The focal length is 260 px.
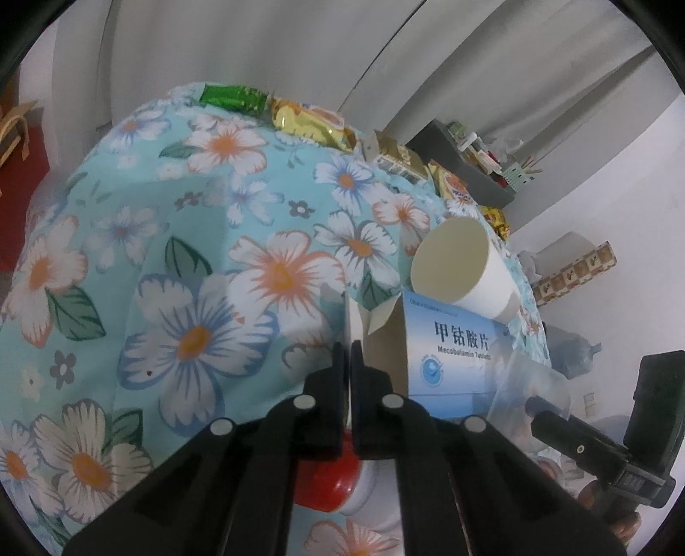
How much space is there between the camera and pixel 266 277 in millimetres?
120

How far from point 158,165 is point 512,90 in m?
1.33

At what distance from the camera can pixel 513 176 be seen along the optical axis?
3.251 feet

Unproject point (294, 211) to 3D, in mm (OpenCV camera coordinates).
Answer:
(-28, -44, 149)

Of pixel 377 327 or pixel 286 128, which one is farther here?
pixel 286 128

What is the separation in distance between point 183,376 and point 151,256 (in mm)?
54

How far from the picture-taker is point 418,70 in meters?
0.60

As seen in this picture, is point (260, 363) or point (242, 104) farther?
point (242, 104)

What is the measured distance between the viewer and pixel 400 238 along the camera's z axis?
0.616ft

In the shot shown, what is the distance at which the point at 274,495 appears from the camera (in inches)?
1.70

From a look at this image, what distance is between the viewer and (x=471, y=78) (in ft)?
2.02

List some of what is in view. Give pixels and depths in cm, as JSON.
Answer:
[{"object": "red cap", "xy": [325, 483], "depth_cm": 6.8}, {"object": "medicine box", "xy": [453, 350], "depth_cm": 12.9}]

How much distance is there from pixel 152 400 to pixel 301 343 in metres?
0.07

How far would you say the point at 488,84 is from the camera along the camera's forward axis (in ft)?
2.35

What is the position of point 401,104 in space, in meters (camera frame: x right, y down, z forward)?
(0.202, -0.621, 0.725)

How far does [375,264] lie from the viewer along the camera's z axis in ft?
0.53

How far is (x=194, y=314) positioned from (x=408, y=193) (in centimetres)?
21.0

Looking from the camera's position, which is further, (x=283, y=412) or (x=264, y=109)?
(x=264, y=109)
